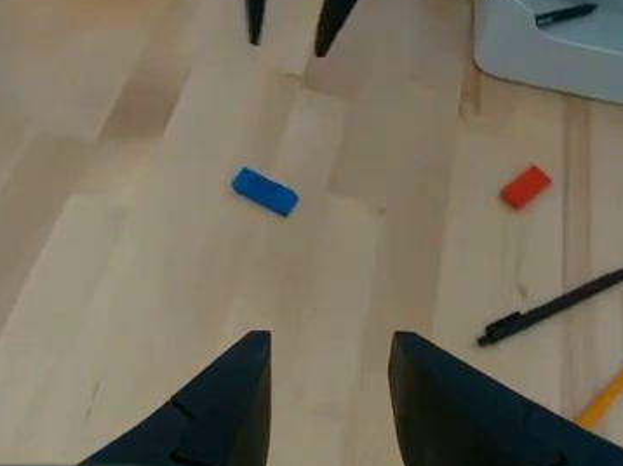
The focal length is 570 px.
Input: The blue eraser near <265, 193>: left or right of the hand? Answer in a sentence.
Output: To center on the blue eraser near <265, 193>, the arm must translate left.
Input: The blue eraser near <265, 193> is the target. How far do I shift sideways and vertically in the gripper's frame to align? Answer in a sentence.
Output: Aligning the claw with the blue eraser near <265, 193> in the gripper's frame takes 0.023 meters left and 0.042 meters down.
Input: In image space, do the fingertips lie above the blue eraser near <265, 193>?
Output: No.
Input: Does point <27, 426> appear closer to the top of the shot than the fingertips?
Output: No.
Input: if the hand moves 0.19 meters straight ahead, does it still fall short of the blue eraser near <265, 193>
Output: yes
